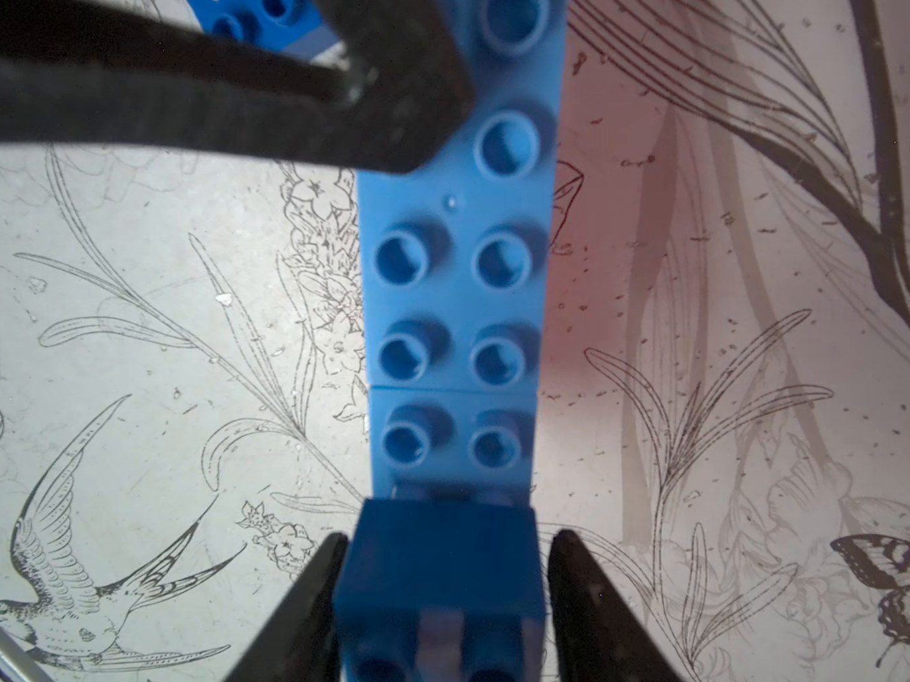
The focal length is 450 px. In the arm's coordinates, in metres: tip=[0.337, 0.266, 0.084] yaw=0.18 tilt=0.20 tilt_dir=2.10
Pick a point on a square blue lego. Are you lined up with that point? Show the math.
Square blue lego: pixel (441, 570)
Going straight down, the gripper lands at: (453, 558)
Gap right in the image: about -0.001 m
Gap up in the image: about 0.018 m (measured parallel to the ground, though from here the point appears below the landing spot)
Image right, in the arm's axes = (cos(yaw), sin(yaw)) = (cos(0.18), sin(0.18)) = (0.984, 0.179)
Image up, in the arm's axes = (-sin(yaw), cos(yaw)) = (-0.179, 0.984)
Move = gap right * image right + gap up * image up = -0.001 * (0.984, 0.179) + 0.018 * (-0.179, 0.984) = (-0.004, 0.018) m
Goal = tip + move = (0.337, 0.266) + (-0.004, 0.018) = (0.333, 0.284) m
Length of the move = sqrt((-0.004)^2 + 0.018^2) = 0.018 m
Lined up (within 0.02 m)? 0.018 < 0.02, so yes
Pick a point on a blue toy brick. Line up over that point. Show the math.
Blue toy brick: pixel (457, 300)
Going straight down, the gripper lands at: (453, 558)
Gap right in the image: about 0.001 m
Gap up in the image: about 0.055 m
Image right, in the arm's axes = (cos(yaw), sin(yaw)) = (cos(0.18), sin(0.18)) = (0.984, 0.179)
Image up, in the arm's axes = (-sin(yaw), cos(yaw)) = (-0.179, 0.984)
Move = gap right * image right + gap up * image up = 0.001 * (0.984, 0.179) + 0.055 * (-0.179, 0.984) = (-0.009, 0.054) m
Goal = tip + move = (0.337, 0.266) + (-0.009, 0.054) = (0.328, 0.320) m
Length of the move = sqrt((-0.009)^2 + 0.054^2) = 0.055 m
Already lined up (within 0.02 m)? 0.055 >= 0.02, so no
